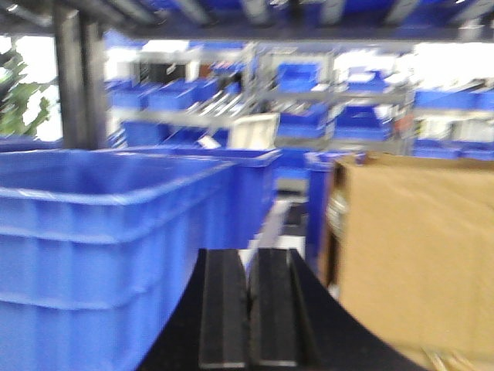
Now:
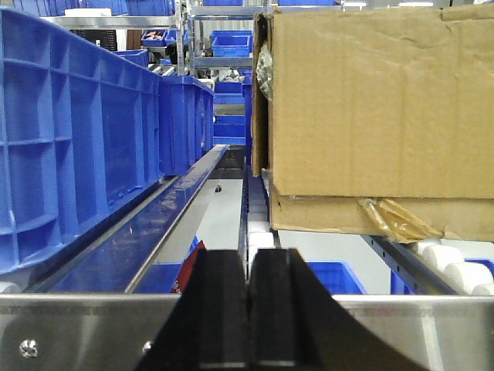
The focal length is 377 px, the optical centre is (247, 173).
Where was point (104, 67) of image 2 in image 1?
[190, 192]
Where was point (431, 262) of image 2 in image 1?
out of view
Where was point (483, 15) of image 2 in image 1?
out of view
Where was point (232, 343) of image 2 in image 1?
on the gripper
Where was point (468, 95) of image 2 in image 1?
out of view
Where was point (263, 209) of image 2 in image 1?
hidden
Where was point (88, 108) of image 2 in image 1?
[175, 236]
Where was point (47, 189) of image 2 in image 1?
[138, 328]
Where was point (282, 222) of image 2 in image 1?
hidden
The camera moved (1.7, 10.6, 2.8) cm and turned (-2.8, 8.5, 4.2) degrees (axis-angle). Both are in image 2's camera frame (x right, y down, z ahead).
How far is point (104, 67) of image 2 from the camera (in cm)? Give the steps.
Same point in image 1: (190, 192)
Lens distortion: small
Corrected for the turn = (190, 192) rotated by (2.8, -8.5, -4.2) degrees = (132, 180)
Shift in y = 180 - 67 = 113 px
Pixels from centre = 180 - 173 = 7 px
Depth = (focal length * move down - pixels from centre * move ahead) / shift = (377 * 10.6 - 7 * 2.8) / 113 = (3996.2 - 19.6) / 113 = 3976.6 / 113 = 35.2 cm
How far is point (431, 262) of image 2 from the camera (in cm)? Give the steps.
Same point in image 1: out of view, so can't triangulate
Depth by eye: about 31.6 cm
